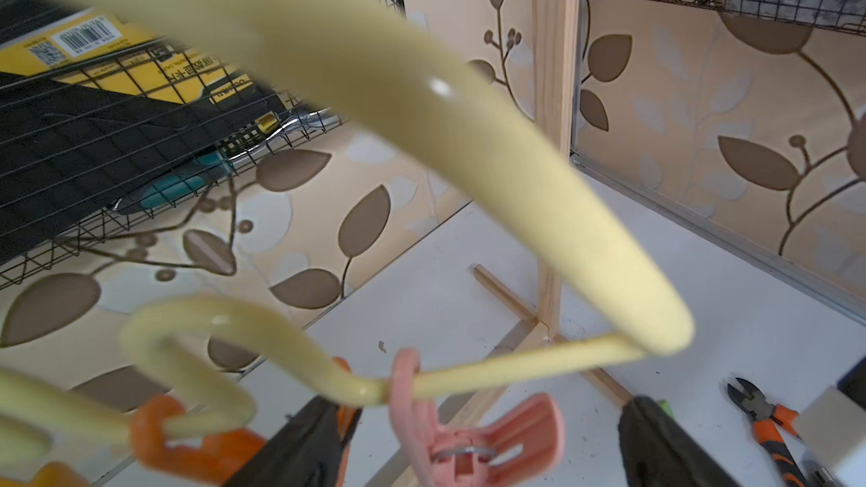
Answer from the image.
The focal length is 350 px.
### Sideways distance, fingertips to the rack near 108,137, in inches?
Left by 7.6 in

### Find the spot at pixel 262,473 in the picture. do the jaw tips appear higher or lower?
Higher

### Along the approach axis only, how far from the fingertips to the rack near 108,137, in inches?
Approximately 4.6 in

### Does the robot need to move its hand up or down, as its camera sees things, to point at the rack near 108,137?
Up

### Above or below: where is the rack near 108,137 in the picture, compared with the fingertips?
Above

